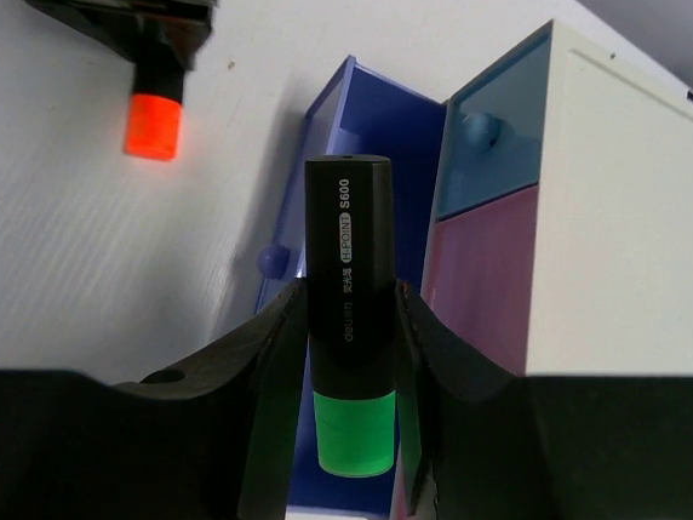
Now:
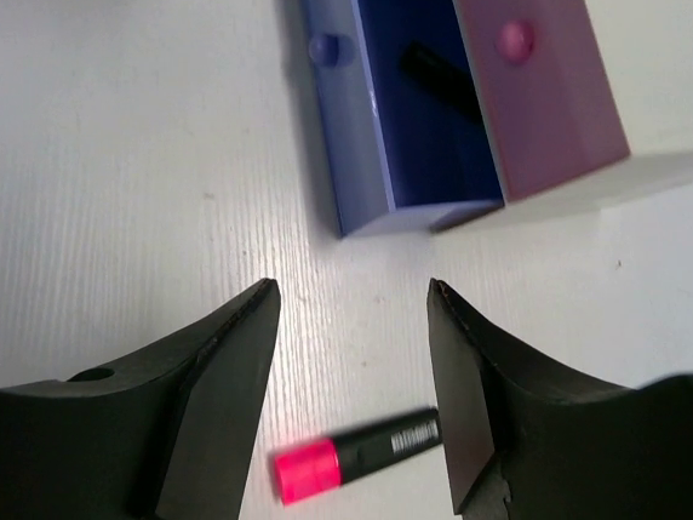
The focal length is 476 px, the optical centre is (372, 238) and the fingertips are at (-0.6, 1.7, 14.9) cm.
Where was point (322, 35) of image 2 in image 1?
[275, 247]
